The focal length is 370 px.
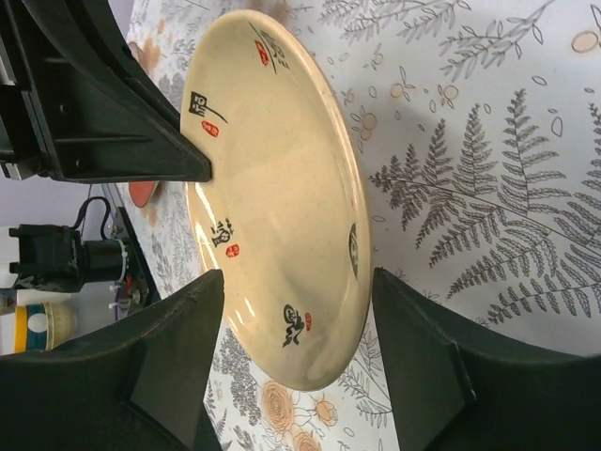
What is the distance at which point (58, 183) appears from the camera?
0.752m

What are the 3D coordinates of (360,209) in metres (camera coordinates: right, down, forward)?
(0.017, -0.006, 0.104)

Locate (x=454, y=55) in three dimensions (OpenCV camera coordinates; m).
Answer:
(0.078, -0.089, 0.187)

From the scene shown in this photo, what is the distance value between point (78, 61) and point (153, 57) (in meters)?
0.388

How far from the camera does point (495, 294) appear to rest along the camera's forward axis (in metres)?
0.170

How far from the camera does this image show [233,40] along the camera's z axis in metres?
0.141

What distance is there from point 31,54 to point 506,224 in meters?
0.232

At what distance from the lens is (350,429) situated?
0.764 feet

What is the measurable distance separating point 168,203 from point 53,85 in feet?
0.932

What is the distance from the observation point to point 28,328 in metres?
0.780

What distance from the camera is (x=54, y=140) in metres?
0.187

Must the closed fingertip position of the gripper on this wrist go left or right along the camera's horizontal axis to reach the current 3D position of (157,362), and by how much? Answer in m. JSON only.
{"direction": "left", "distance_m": 0.030}

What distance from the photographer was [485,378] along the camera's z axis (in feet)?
0.190

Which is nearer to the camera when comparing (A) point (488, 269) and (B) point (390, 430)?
(A) point (488, 269)

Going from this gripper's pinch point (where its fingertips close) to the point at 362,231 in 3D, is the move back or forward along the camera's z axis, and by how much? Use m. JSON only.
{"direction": "back", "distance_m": 0.044}

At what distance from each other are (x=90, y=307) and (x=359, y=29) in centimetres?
77.1

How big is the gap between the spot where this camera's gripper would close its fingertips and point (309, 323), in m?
0.022

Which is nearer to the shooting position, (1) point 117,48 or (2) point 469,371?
(2) point 469,371

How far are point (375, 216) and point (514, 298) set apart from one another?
8.7 cm

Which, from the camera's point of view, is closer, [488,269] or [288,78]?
[288,78]

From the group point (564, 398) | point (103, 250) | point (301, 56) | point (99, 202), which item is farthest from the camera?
point (99, 202)

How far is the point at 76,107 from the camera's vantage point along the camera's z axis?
19.0 cm

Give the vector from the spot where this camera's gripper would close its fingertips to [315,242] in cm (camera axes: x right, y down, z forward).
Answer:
(0.7, -1.4, -0.3)

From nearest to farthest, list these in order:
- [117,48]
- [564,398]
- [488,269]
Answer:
[564,398] → [488,269] → [117,48]

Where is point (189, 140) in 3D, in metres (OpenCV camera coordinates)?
(-0.061, -0.049, 0.202)

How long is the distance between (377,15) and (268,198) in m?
0.140

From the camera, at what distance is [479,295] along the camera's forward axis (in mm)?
175
